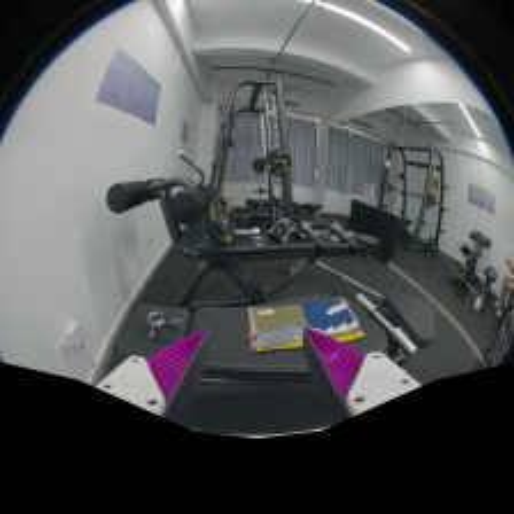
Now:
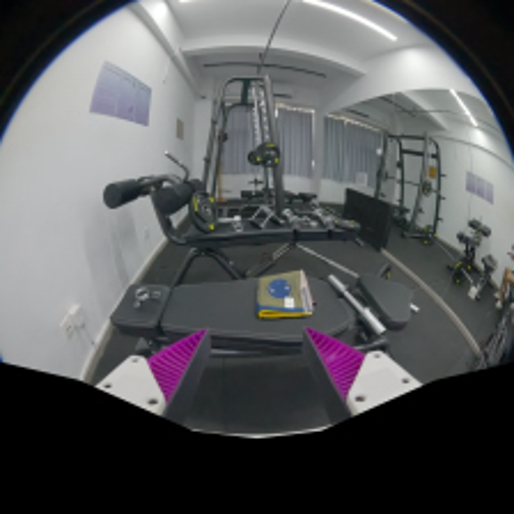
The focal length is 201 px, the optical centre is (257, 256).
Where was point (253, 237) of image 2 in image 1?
[274, 252]
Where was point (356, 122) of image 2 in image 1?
[361, 133]
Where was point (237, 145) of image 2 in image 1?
[241, 152]
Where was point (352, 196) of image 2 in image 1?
[357, 207]
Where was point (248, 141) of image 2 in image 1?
[253, 148]
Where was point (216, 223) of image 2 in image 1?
[233, 235]
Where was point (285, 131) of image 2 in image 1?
[290, 140]
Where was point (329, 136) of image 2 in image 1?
[333, 146]
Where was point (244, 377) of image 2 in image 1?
[265, 401]
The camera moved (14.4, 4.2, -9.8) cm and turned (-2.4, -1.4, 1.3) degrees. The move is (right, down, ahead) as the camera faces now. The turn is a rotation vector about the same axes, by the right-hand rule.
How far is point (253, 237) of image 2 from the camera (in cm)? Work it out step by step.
Match in image 1: (274, 252)
Lens distortion: small
Corrected for the turn = (274, 252) rotated by (2.4, 1.4, -1.3) degrees = (279, 243)
Shift in x = 279 - 253 = 26 px
Pixels from centre = 279 - 257 = 22 px
Depth = (focal length * move right - pixels from centre * move ahead) / shift = (201 * 14.4 - 22 * (-9.8)) / 26 = (2894.4 - (-215.6)) / 26 = 3110 / 26 = 119.6 cm
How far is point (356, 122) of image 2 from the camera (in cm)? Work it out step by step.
Match in image 1: (361, 133)
Lens distortion: too large to triangulate
Estimated depth: about 412.6 cm
